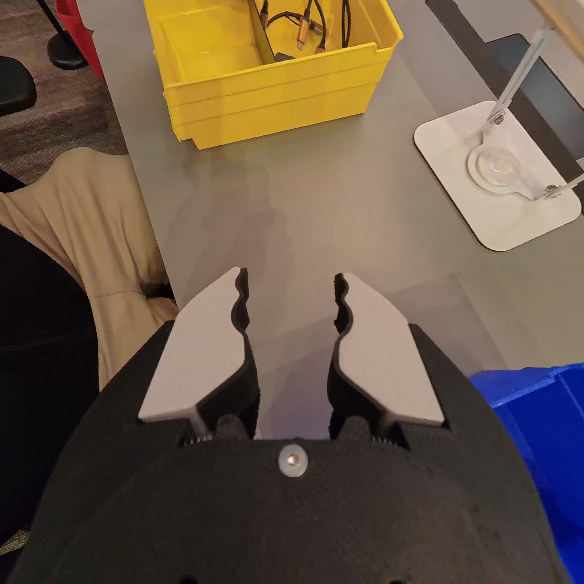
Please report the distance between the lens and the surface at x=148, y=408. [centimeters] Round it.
6 centimeters

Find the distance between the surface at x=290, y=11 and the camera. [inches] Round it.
15 inches

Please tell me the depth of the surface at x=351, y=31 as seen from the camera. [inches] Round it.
14 inches

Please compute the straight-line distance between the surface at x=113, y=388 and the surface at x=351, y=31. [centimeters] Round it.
51 centimeters

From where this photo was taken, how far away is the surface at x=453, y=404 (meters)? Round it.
0.06 meters

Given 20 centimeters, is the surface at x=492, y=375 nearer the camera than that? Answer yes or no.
no

